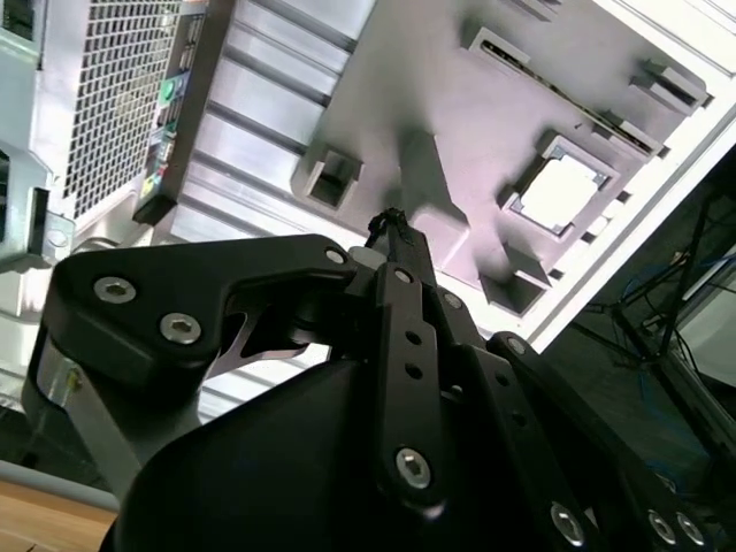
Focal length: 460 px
Guess how far the fixture tray at pixel (449, 127) is from the lens. 318 millimeters
how much deeper in the frame is the spot at (605, 305) than the cpu at pixel (560, 190) 964 millimeters
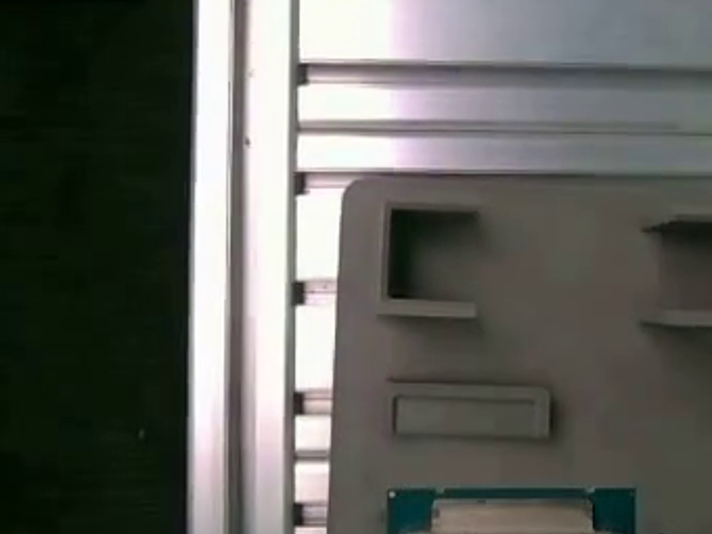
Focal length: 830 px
Guess how far the grey fixture tray at pixel (629, 375) is from the lens. 289 millimeters
